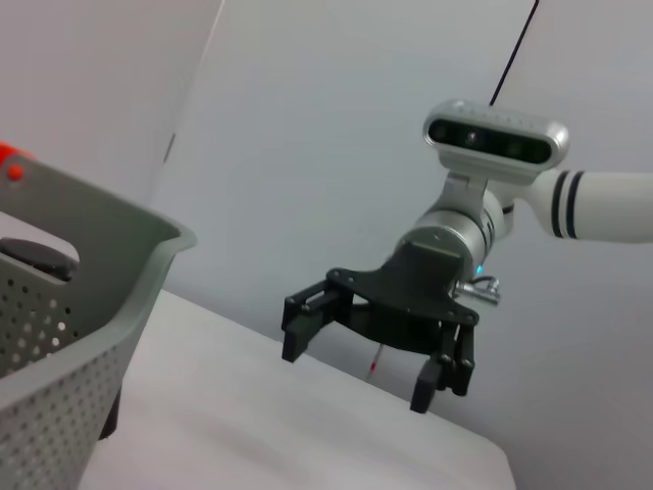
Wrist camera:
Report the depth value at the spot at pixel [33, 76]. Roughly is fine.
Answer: about 23 inches
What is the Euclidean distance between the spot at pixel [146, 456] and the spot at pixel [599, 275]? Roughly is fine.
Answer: about 24 inches
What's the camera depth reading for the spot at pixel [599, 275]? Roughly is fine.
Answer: about 32 inches
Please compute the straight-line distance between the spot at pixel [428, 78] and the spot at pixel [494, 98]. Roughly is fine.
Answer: about 4 inches
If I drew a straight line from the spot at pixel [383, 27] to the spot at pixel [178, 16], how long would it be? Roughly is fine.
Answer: about 10 inches
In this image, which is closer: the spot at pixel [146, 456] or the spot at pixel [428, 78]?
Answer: the spot at pixel [146, 456]
